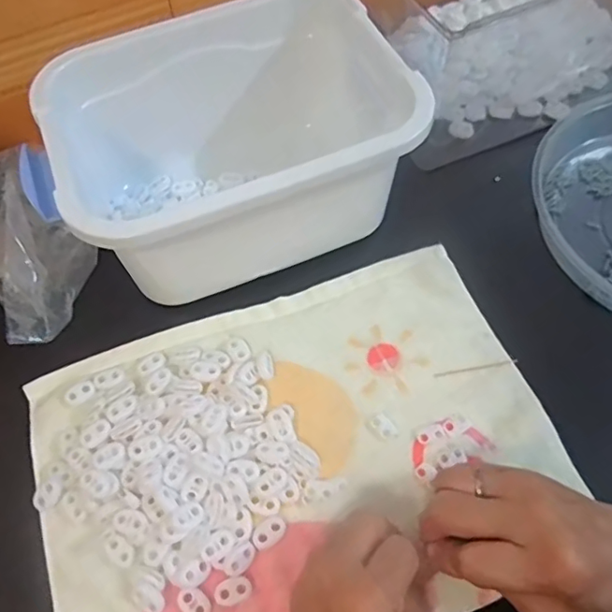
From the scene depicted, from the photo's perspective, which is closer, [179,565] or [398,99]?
[179,565]

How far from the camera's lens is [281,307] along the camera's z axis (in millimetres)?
429

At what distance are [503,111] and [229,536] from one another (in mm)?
445

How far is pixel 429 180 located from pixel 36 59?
35.5 centimetres

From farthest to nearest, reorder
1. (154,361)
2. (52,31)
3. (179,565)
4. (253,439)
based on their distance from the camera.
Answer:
1. (52,31)
2. (154,361)
3. (253,439)
4. (179,565)

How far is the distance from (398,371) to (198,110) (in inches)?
11.30

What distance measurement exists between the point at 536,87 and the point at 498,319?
23.9 centimetres

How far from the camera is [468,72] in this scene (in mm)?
544

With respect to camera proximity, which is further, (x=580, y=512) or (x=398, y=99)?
(x=398, y=99)

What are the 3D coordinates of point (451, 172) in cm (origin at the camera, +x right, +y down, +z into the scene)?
(12.7, -11.6, 49.4)

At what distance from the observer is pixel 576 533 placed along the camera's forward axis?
278 mm

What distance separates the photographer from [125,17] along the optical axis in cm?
48.2

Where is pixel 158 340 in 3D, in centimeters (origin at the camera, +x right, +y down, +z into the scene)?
(-11.2, 2.6, 41.7)

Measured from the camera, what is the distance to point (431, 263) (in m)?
0.440

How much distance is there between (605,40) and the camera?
0.570m

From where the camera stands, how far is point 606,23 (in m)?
0.578

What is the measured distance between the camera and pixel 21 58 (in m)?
0.469

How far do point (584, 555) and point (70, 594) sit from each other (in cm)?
29.0

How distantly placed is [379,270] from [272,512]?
0.200m

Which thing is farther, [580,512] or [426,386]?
[426,386]

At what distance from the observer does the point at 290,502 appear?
35.1 centimetres

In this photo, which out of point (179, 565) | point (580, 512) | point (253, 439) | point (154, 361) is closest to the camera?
point (580, 512)

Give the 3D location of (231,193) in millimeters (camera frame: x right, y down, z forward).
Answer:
(-47, -71, 349)
